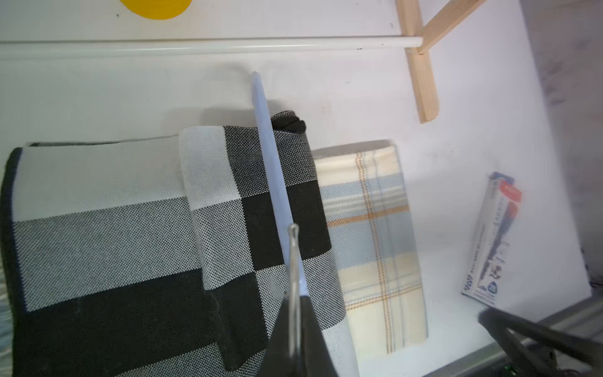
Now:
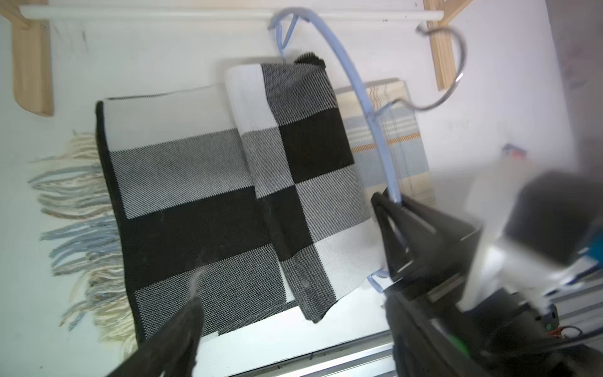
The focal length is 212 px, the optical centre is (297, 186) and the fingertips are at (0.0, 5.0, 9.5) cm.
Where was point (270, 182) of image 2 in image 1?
[223, 270]
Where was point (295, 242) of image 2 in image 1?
[247, 346]
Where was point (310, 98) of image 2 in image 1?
[283, 167]
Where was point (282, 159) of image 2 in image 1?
[242, 240]
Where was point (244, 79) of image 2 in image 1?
[202, 143]
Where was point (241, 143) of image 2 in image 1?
[191, 218]
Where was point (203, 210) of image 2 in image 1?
[135, 297]
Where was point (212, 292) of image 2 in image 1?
out of view
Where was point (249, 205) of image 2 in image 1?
[197, 292]
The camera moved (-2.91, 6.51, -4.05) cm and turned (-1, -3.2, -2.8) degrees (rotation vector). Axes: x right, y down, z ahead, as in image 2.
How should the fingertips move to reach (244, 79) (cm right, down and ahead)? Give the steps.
In image 1: (202, 143)
Lens distortion: small, but non-square pixels can throw off triangulation
Depth ≈ 26.3 cm
Right of the camera ≈ -6.6 cm
Down from the camera ≈ -12.4 cm
From the fingertips = (right, down, depth) - fingertips = (-6.6, -12.4, 26.3) - (0.0, 5.0, 9.5) = (-6.6, -17.4, 16.8) cm
Between the fingers? no
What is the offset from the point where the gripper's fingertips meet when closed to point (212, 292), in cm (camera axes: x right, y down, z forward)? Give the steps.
In image 1: out of view, so can't triangulate
Depth ≈ 26.0 cm
Right of the camera ≈ -10.5 cm
Down from the camera ≈ 12.2 cm
From the fingertips = (right, down, depth) - fingertips = (-10.5, 12.2, 26.0) - (0.0, 5.0, 9.5) = (-10.5, 7.2, 16.5) cm
Between the fingers? no
